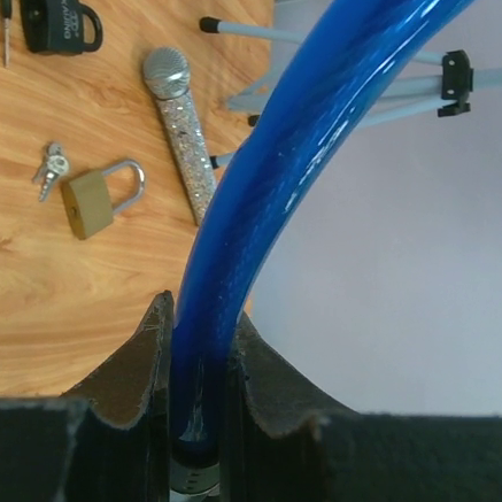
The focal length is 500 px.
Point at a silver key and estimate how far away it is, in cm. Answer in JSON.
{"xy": [54, 167], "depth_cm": 43.6}
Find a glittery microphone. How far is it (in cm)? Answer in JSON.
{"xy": [165, 66], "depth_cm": 52.6}
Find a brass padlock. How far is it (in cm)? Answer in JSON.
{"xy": [92, 210], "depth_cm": 46.6}
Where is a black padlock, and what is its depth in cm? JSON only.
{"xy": [54, 12], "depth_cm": 39.8}
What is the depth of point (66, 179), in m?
0.457
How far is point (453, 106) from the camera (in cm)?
56.4
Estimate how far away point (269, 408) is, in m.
0.074
